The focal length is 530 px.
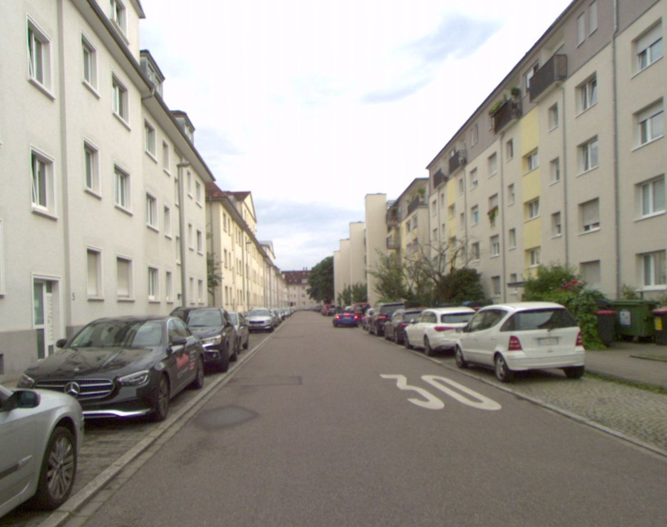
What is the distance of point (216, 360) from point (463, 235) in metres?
34.4

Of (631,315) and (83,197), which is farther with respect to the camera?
(631,315)

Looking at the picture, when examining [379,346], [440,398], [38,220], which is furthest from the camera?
[379,346]

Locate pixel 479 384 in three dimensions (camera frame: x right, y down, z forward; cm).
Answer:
(302, 255, 1103)

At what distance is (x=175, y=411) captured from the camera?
8.27m

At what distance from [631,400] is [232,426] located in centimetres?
671

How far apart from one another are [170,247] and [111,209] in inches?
326

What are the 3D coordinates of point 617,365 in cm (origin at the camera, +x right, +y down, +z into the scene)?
(662, 243, 1264)

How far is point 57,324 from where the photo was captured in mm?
13041

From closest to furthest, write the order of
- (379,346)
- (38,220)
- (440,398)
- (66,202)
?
(440,398) → (38,220) → (66,202) → (379,346)

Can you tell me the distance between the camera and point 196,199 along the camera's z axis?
32108 mm

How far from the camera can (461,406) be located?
871 centimetres

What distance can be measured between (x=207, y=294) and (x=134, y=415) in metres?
28.6

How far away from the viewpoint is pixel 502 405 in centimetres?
896

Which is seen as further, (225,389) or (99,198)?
(99,198)

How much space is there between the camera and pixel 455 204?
153 feet

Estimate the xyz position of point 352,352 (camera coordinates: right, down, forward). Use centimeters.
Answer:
(61, 320, 1867)

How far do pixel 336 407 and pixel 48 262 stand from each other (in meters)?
8.55

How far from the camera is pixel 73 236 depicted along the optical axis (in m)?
13.9

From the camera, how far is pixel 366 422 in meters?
7.37

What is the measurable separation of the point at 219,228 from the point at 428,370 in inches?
1221

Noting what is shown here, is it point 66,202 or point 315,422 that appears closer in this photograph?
point 315,422

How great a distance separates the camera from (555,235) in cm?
2836
